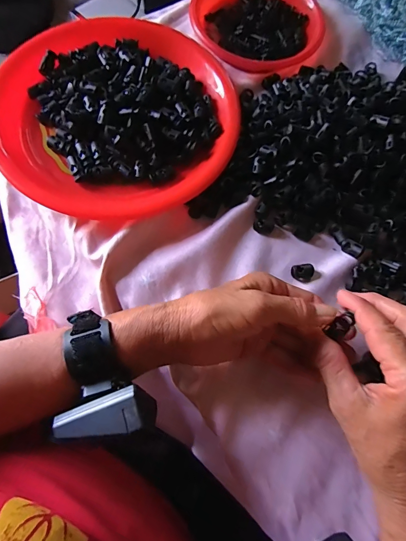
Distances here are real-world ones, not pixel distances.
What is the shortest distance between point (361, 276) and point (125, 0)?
2.322 feet

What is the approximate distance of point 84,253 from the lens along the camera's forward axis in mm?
324

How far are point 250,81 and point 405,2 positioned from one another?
0.758 ft

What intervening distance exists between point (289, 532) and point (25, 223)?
14.52 inches

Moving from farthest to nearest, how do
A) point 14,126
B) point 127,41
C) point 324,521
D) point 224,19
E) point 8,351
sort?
point 224,19 > point 127,41 > point 14,126 > point 324,521 > point 8,351

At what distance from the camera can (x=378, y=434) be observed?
0.743ft

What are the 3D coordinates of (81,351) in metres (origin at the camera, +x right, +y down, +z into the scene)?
(-0.088, 0.058, 0.238)

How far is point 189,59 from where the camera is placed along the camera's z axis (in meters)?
0.403

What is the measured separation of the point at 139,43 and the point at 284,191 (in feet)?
0.814

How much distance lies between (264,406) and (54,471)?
170 millimetres

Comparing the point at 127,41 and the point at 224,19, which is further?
the point at 224,19

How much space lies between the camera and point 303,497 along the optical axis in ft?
0.892

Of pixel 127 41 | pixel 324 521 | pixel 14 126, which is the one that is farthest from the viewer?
pixel 127 41

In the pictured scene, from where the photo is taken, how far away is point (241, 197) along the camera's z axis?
1.156 ft

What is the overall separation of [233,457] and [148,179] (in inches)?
10.60

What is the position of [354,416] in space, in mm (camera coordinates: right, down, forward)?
(102, 100, 237)

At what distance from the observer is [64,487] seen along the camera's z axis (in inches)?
9.18

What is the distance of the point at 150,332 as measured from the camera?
9.61 inches

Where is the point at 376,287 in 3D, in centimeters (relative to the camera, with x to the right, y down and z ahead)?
(16.6, 1.7, 33.5)

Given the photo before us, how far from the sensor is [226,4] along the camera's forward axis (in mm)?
440

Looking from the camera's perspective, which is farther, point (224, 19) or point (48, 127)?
point (224, 19)

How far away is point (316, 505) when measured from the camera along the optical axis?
0.272 meters
